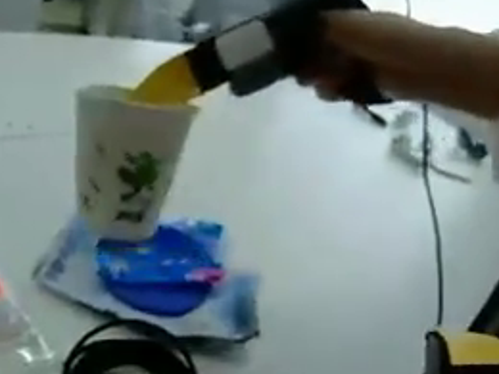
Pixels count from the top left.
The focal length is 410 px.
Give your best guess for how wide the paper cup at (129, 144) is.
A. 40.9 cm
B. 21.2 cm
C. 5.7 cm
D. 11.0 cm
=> C
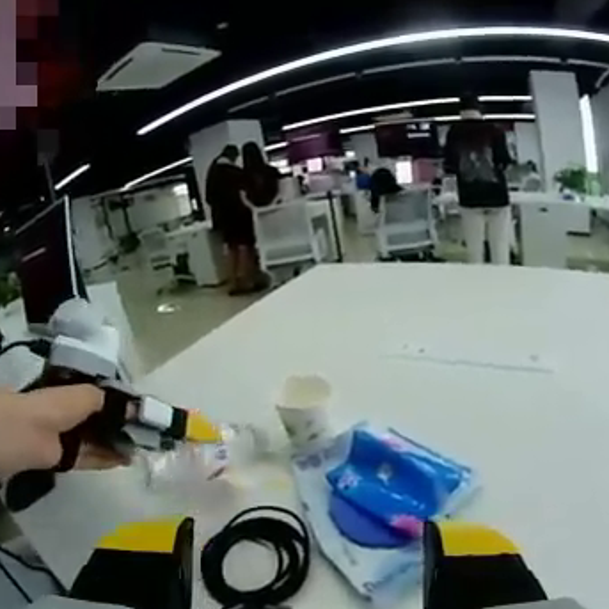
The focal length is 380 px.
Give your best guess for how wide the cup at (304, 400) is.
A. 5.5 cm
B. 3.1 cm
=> A
